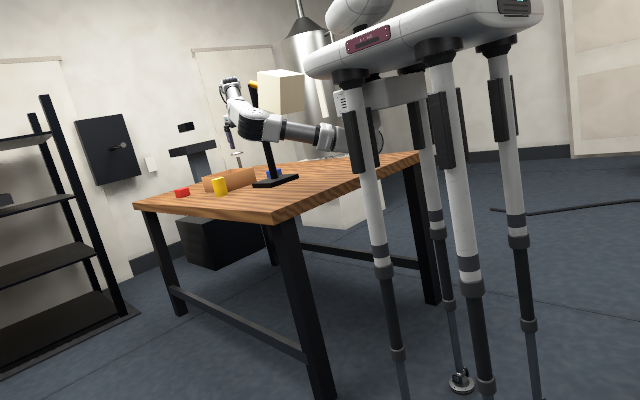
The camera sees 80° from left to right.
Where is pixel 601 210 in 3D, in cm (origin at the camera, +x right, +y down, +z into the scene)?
(211.1, 7.9, 285.7)

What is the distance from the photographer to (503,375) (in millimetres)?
1504

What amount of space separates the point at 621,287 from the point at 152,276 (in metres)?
3.589

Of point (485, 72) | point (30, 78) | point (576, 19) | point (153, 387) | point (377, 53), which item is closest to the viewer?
point (377, 53)

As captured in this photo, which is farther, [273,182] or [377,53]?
[273,182]

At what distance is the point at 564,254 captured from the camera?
2.333 meters

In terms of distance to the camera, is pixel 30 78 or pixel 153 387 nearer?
pixel 153 387

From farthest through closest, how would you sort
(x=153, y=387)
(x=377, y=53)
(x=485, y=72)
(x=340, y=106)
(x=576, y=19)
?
1. (x=485, y=72)
2. (x=576, y=19)
3. (x=153, y=387)
4. (x=340, y=106)
5. (x=377, y=53)

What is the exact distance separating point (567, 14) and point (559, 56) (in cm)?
46.3

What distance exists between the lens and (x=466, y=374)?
1.487 metres

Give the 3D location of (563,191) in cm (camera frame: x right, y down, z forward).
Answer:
(220.9, -7.7, 345.7)

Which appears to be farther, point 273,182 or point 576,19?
point 576,19

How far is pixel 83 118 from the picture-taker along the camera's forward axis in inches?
138.89

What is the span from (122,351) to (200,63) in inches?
120.58

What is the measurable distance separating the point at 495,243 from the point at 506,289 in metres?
0.669

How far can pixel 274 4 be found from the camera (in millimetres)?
4934

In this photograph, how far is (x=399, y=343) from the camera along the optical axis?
117.5 centimetres

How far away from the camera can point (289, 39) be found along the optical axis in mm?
3612

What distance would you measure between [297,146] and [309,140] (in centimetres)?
406.9

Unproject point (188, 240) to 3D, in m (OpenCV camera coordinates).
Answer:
(-1.262, 0.389, 3.655)

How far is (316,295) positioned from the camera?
8.283ft

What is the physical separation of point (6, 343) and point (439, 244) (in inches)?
121.81

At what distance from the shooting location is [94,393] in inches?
78.42
